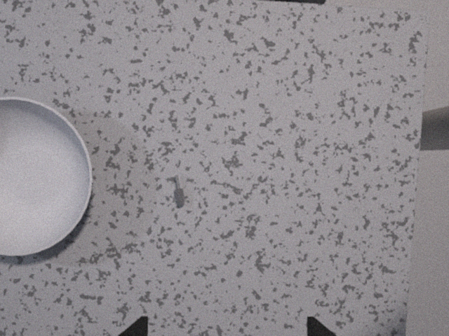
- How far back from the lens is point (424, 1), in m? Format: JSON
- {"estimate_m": 1.118}
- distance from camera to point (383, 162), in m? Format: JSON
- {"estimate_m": 0.437}
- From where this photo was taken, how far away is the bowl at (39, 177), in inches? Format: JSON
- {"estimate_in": 17.0}
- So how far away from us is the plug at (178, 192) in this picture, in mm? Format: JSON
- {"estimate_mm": 426}
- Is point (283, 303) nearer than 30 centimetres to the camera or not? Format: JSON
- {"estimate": false}
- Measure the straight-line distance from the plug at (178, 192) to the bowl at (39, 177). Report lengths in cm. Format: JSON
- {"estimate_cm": 18.2}
